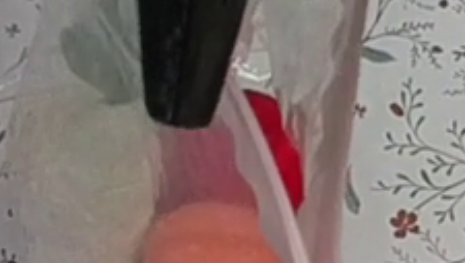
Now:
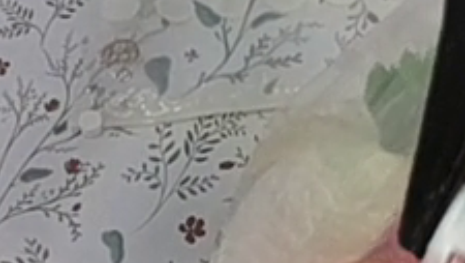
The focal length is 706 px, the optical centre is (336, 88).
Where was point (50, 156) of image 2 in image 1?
out of view
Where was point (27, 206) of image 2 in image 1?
out of view
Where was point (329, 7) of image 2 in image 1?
out of view
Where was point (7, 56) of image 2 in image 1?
out of view
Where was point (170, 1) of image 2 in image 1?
out of view
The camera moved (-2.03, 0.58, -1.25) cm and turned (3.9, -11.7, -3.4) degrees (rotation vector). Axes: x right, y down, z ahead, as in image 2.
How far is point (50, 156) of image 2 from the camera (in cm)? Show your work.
Match in image 1: out of view, so can't triangulate
Estimated depth ~ 44.1 cm
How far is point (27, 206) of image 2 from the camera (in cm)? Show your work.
Match in image 1: out of view, so can't triangulate
Estimated depth ~ 41.9 cm
